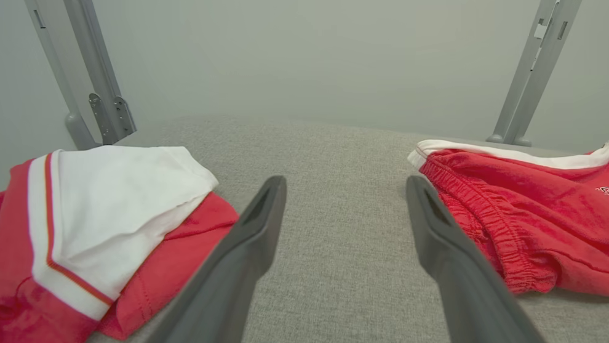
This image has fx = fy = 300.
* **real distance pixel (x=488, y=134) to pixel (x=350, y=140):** 49.4 centimetres
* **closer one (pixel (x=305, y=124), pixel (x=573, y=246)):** pixel (x=573, y=246)
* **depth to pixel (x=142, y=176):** 24.5 centimetres
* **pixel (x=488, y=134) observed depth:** 68.6 centimetres
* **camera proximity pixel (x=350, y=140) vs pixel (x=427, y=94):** pixel (x=350, y=140)
